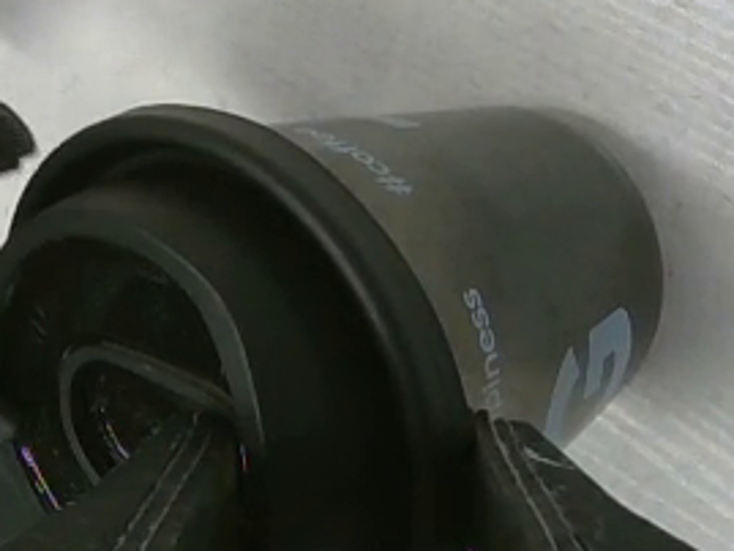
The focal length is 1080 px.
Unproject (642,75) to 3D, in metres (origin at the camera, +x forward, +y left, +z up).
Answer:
(0.203, -0.052, 0.038)

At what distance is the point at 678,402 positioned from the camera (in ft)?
0.712

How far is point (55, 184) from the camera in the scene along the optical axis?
0.167 meters

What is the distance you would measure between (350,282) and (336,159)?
0.022 m

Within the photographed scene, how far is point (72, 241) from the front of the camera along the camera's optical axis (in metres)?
0.149

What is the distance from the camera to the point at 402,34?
24.0cm

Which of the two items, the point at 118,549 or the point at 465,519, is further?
the point at 465,519

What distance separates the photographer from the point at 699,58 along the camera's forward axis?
0.195 metres

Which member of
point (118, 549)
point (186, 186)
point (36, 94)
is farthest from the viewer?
point (36, 94)

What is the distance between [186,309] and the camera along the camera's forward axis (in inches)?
5.68

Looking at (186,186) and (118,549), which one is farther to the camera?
(186,186)

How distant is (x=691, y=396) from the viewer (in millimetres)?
215

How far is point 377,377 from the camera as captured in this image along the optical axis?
0.136 m

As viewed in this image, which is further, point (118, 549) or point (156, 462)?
point (156, 462)

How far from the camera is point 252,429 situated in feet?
0.420

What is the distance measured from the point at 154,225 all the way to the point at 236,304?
17mm

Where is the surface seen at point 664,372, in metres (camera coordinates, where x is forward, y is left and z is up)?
(0.218, -0.060, -0.020)

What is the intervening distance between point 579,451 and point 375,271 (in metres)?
0.120

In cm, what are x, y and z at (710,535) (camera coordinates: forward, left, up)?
(22.1, -7.0, -5.3)

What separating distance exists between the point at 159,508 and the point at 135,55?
0.736 ft

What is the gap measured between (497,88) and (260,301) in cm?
11.1

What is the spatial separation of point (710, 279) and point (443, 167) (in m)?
0.069

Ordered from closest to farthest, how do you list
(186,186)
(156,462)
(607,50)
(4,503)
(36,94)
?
(156,462) → (186,186) → (607,50) → (36,94) → (4,503)
